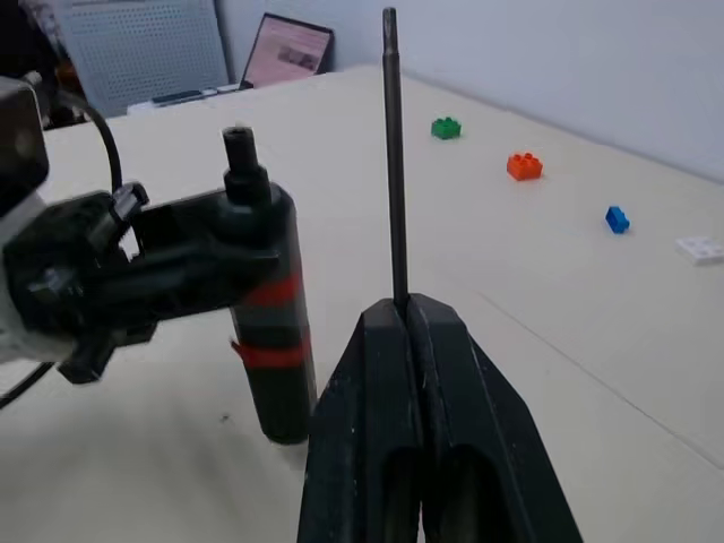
> between the point at (269, 457) and the screwdriver @ (272, 307) which is further from camera
the point at (269, 457)
> From where the camera sits, does the point at (253, 315) lie nearer than the point at (502, 398)?
nope
> does the point at (594, 385) sit further than 70 cm away from the lens
nope
> Calculate the distance from the point at (253, 315) to the screwdriver @ (272, 307). Answer in centimeters.
0.9 cm
> How far is the point at (502, 398) located from the point at (430, 316)? Answer in centimeters.
2.0 cm
> From the camera's point of view, which is nearer: the point at (430, 316) or the point at (276, 310)?
the point at (430, 316)
